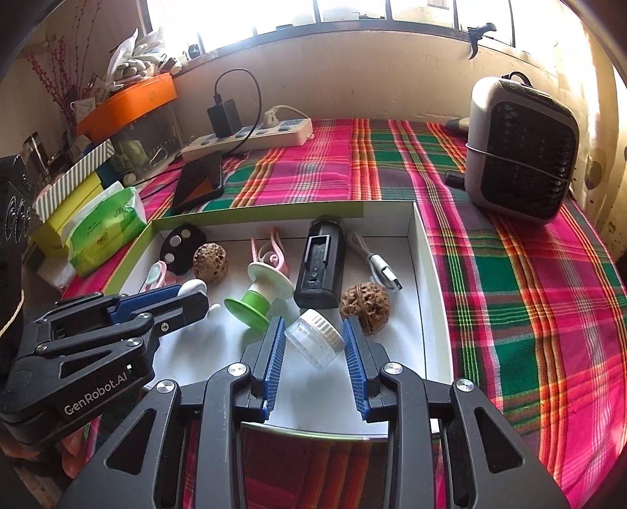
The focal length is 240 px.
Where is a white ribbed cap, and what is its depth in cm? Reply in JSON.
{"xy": [310, 317], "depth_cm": 11.1}
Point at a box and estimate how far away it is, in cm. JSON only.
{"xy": [314, 401], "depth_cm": 11.4}
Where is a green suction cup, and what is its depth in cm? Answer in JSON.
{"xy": [251, 310], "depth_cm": 12.3}
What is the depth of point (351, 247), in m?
0.174
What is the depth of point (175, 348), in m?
0.145
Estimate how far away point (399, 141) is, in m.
0.318
